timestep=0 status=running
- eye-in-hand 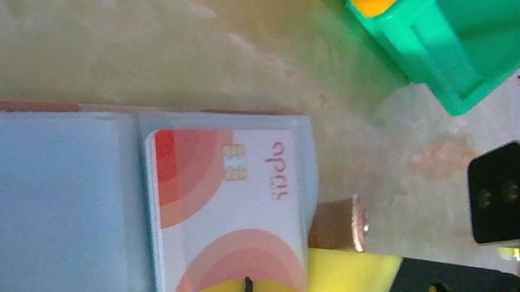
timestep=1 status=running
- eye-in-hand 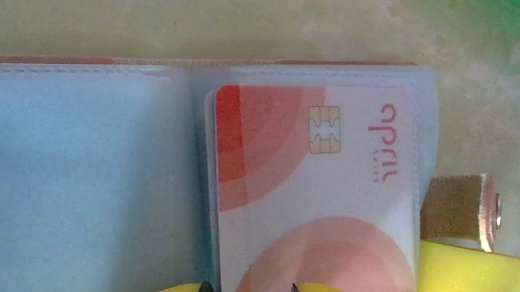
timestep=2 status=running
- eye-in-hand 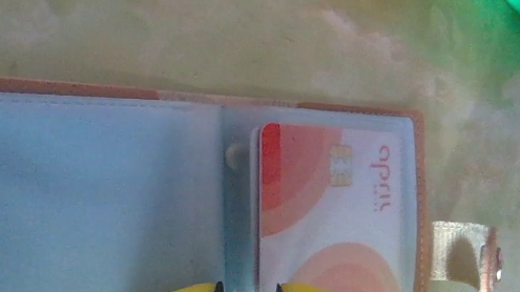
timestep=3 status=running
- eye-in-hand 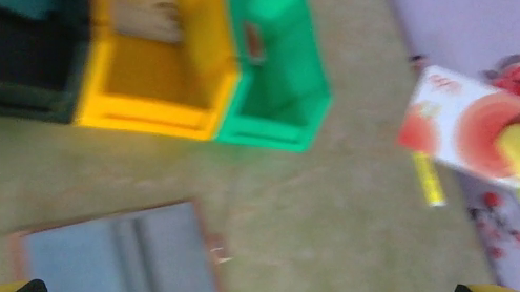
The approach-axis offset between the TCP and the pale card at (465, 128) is 0.168 meters.
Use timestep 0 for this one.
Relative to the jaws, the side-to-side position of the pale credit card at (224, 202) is 0.008 meters left.
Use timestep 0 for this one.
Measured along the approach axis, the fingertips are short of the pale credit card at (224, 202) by 0.033 meters.
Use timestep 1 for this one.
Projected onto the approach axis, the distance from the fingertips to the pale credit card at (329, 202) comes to 0.012 meters.
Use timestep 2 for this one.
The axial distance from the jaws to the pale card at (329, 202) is 0.020 meters.
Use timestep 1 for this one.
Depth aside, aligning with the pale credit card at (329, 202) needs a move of 0.019 meters right and 0.013 meters up.
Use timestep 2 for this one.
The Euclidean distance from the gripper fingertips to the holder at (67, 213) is 0.043 meters.
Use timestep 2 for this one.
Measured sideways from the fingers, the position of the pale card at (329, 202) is 0.021 meters right.
